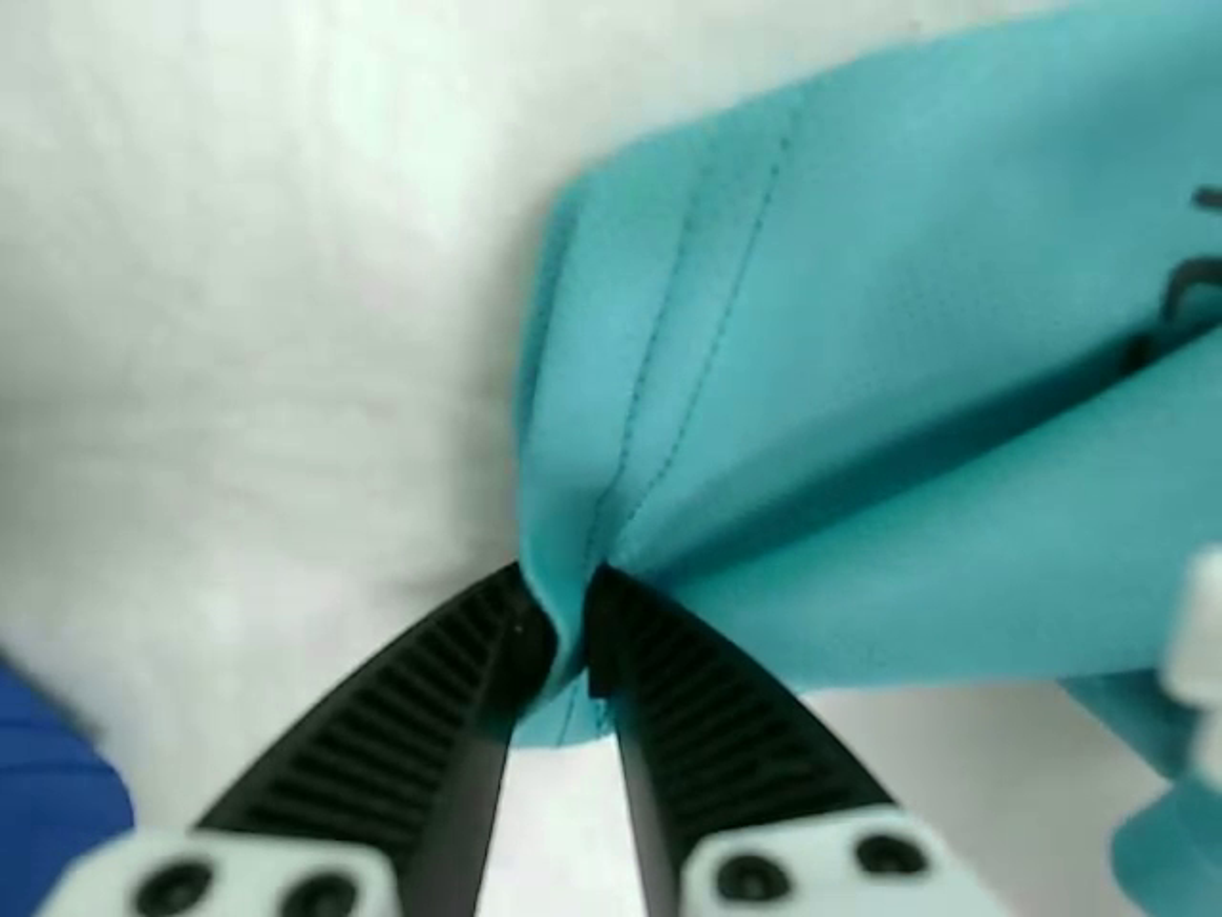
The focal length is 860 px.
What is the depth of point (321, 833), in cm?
8.1
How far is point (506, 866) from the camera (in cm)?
13.9
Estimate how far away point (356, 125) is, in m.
0.088
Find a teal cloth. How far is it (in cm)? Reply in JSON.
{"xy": [833, 400], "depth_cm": 10.1}
